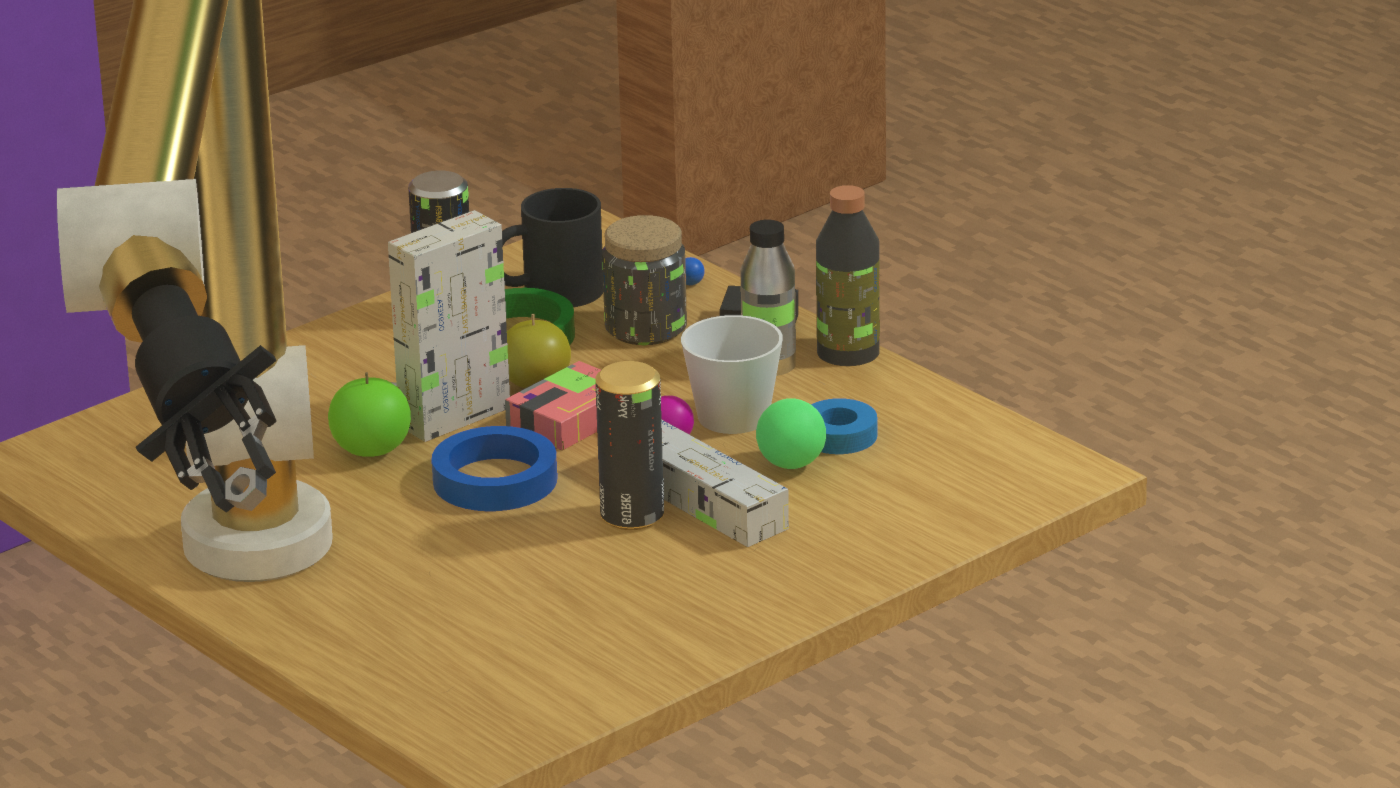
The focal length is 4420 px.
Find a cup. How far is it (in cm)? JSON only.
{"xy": [732, 370], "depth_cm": 374.4}
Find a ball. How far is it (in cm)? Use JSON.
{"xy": [791, 433], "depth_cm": 369.2}
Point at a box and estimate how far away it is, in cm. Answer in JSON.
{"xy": [721, 489], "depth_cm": 362.1}
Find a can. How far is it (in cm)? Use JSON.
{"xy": [629, 445], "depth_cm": 360.1}
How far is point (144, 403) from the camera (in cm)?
385.9
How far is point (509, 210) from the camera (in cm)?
613.6
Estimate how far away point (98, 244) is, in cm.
320.7
